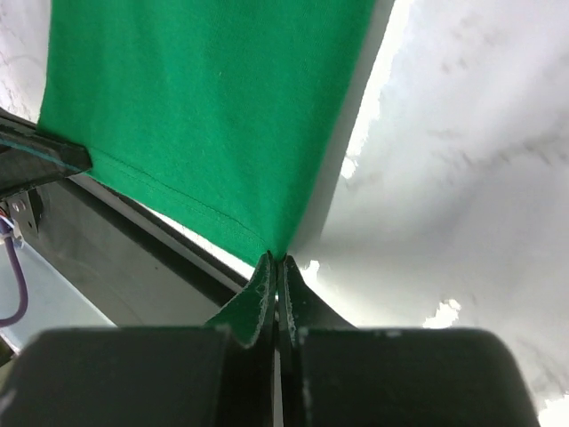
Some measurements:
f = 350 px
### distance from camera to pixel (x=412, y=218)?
0.116 meters

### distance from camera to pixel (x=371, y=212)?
0.124 meters

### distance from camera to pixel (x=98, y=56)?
0.157 meters

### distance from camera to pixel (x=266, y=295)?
0.097 meters

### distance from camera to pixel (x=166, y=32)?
0.132 meters

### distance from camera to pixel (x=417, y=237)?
0.118 meters

